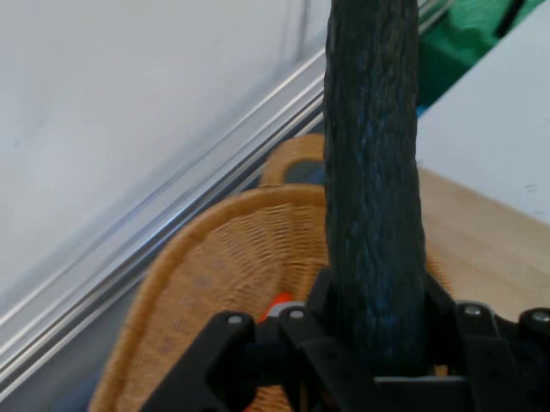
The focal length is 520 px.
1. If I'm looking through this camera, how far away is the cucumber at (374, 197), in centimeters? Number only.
14.2
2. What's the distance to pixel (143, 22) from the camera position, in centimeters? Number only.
48.2
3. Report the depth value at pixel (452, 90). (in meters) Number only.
0.582
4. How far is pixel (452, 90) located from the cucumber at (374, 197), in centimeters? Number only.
48.8
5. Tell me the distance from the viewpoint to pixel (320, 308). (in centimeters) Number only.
14.0
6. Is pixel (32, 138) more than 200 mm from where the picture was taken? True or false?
true
